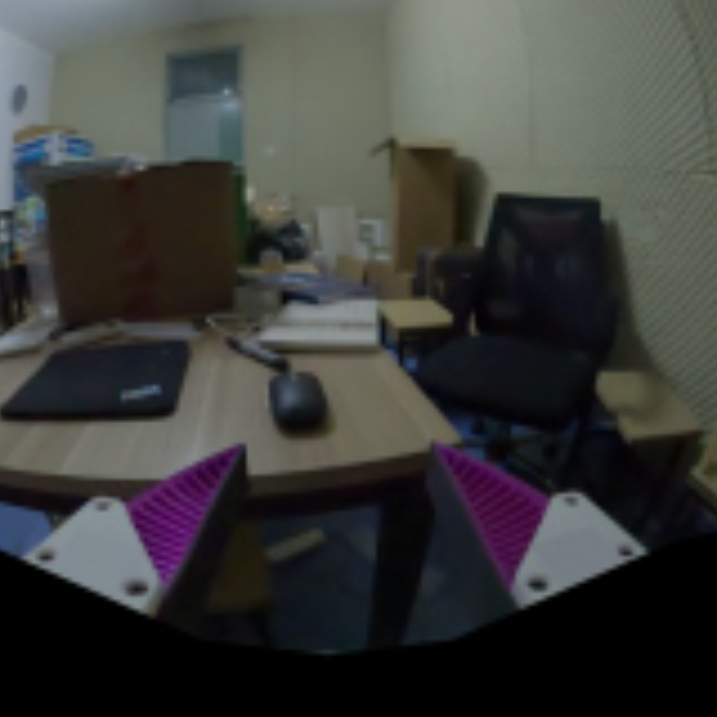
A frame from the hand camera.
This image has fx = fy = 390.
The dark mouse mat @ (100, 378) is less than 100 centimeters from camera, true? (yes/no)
yes
